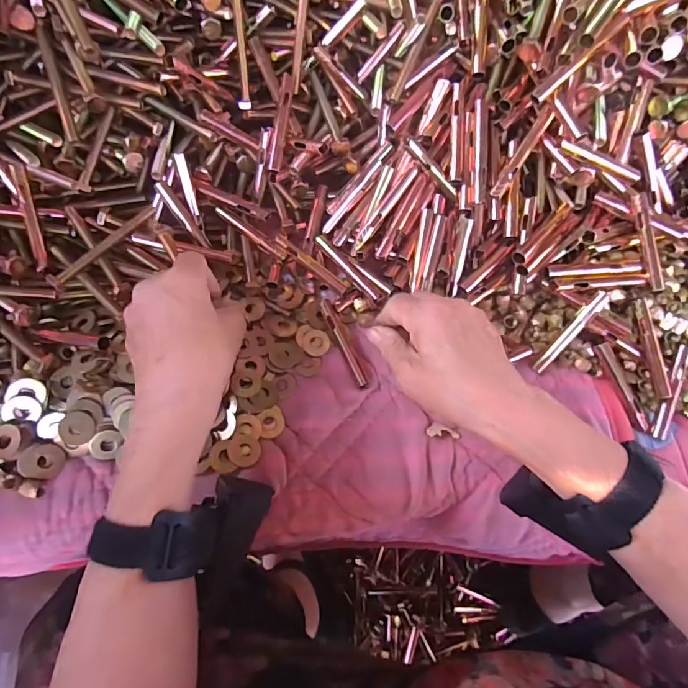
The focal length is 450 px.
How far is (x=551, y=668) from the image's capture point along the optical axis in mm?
381

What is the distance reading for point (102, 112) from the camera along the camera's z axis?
38.2cm

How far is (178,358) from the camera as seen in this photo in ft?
0.91

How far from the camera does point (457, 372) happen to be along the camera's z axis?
28.1 cm

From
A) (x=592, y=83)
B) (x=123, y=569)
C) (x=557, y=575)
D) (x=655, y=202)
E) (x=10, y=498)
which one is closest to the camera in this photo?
(x=123, y=569)

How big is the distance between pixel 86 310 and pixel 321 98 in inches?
10.98

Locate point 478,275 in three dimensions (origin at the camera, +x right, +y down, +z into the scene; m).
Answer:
(0.117, -0.060, 0.388)

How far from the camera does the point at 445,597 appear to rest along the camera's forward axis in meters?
0.65

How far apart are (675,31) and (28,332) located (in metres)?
0.55

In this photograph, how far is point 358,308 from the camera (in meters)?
0.40

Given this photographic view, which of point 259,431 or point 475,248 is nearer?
point 259,431

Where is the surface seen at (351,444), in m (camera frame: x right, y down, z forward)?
(0.006, 0.080, 0.355)

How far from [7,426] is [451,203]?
396 mm

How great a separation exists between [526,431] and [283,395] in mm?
191

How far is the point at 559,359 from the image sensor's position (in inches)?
15.41

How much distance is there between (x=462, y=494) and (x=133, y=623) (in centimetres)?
24.0

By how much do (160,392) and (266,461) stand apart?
0.361 ft

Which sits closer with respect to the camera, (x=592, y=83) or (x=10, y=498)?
(x=10, y=498)

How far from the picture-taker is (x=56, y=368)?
0.35 m

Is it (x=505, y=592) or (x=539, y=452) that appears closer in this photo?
(x=539, y=452)

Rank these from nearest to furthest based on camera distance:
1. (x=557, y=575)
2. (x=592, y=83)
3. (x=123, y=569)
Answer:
(x=123, y=569)
(x=592, y=83)
(x=557, y=575)

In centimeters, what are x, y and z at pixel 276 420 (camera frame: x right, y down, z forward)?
(-5.4, 6.2, 35.9)

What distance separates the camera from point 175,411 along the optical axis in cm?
26.9
